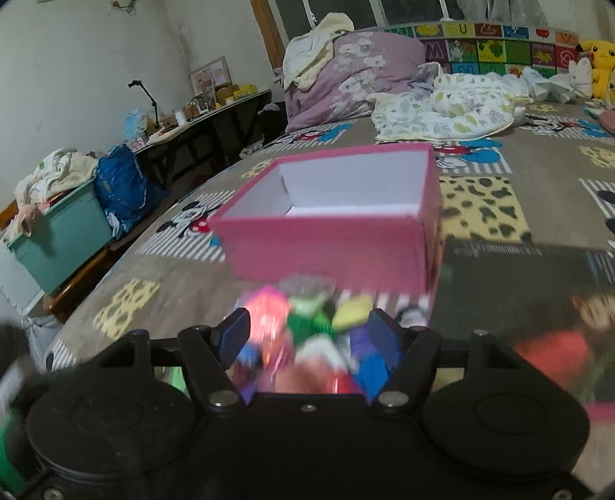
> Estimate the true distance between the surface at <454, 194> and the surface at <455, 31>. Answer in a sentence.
My estimate is 138.0 cm.
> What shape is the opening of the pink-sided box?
It is rectangular.
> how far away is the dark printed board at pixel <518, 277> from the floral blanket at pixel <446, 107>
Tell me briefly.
73.1 cm or so.
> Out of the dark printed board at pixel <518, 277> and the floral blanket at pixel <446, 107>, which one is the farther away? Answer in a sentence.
The floral blanket is the more distant one.
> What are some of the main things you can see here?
Open box, colorful small items, dark board, bedding, desk, teal bin
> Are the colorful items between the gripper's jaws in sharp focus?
No, they look blurry.
